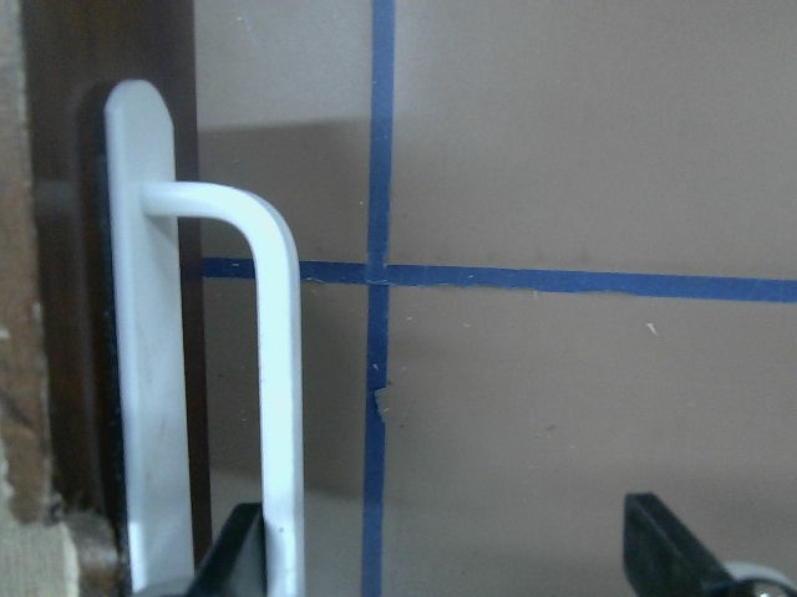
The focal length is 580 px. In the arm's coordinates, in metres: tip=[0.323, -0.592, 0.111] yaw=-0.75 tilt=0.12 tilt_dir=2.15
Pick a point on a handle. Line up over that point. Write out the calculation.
Handle: pixel (147, 202)
Where the gripper would land: (455, 406)
Error right in the picture ≈ -0.064 m
Error up in the picture ≈ 0.084 m
Picture right, in the arm's axes = (cos(yaw), sin(yaw)) = (cos(-0.75), sin(-0.75)) = (0.732, -0.682)
Picture up, in the arm's axes = (-sin(yaw), cos(yaw)) = (0.682, 0.732)
Move = error right × picture right + error up × picture up = -0.064 × (0.732, -0.682) + 0.084 × (0.682, 0.732) = (0.010, 0.105) m
New position = tip + move = (0.323, -0.592) + (0.010, 0.105) = (0.333, -0.487) m
Distance to move = √(0.010² + 0.105²) = 0.105 m
Lined up to begin with (within 0.02 m)? 0.105 ≥ 0.02, so no
